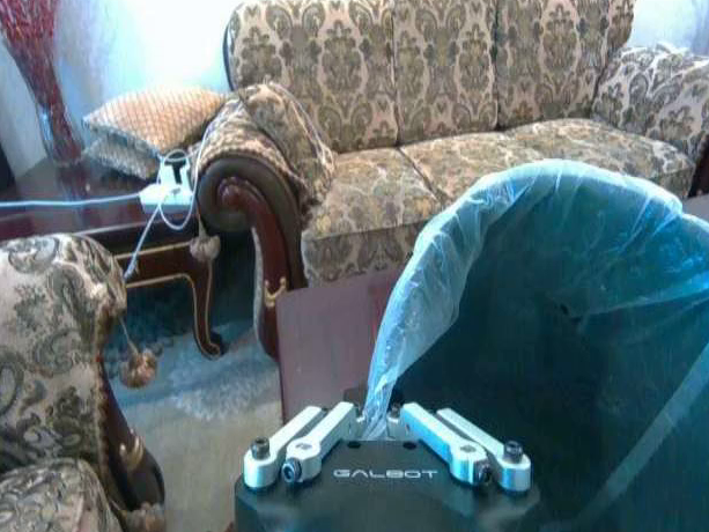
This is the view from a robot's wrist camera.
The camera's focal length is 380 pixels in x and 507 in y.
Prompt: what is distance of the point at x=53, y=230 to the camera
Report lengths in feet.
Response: I'd say 4.1 feet.

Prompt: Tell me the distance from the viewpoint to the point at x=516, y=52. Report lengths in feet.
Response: Close to 5.9 feet.

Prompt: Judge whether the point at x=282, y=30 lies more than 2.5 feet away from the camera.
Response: yes

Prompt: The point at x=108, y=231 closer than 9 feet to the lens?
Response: yes

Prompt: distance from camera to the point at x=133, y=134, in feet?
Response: 4.6 feet.

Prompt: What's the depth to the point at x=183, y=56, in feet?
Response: 5.9 feet from the camera.

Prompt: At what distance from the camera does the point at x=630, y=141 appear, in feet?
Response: 5.2 feet.

